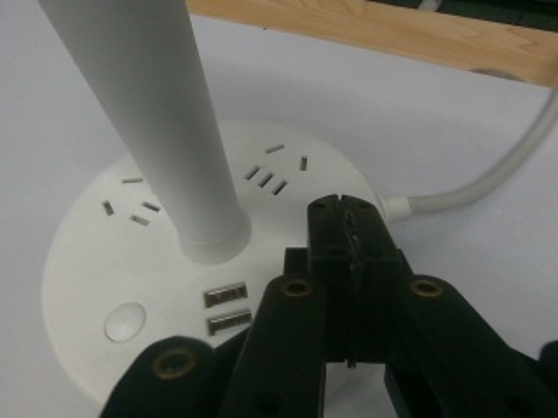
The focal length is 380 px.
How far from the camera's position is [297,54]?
0.237m

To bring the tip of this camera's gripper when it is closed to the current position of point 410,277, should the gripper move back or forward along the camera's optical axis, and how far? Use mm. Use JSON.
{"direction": "back", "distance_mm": 38}

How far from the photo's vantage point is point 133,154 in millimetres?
90

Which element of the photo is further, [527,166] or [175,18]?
[527,166]

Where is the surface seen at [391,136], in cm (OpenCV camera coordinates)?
(5.8, -3.7, 19.1)

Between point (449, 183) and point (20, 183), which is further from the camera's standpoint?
point (20, 183)

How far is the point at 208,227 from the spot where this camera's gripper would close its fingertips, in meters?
0.036

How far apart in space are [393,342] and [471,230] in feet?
0.339

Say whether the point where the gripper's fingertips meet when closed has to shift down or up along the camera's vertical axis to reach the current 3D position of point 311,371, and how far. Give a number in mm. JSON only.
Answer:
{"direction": "down", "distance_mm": 16}

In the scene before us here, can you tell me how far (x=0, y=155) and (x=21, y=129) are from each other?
0.063ft

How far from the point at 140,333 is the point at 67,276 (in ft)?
0.111

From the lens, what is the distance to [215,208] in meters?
0.107

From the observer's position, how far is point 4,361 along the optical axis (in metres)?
0.141

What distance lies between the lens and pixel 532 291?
13.8cm

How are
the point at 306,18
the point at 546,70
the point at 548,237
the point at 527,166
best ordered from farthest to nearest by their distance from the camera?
1. the point at 306,18
2. the point at 546,70
3. the point at 527,166
4. the point at 548,237

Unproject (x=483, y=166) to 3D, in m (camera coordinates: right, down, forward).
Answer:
(0.098, -0.020, 0.175)

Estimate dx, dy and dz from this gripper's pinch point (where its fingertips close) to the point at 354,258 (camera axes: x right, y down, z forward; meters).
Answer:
(0.000, 0.004, -0.036)

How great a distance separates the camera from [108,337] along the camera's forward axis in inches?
4.45

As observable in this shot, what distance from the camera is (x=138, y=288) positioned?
121 mm

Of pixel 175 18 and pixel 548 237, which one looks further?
pixel 548 237

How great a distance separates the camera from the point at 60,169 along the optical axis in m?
0.195

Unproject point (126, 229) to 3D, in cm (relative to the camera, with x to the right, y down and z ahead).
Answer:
(-5.2, 0.7, 13.4)

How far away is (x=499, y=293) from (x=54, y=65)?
281 mm

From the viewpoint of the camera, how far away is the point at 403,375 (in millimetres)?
69

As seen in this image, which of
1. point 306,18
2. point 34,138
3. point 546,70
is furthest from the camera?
point 306,18

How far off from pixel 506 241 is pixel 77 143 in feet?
0.697

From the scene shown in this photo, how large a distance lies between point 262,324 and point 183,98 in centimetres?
4.7
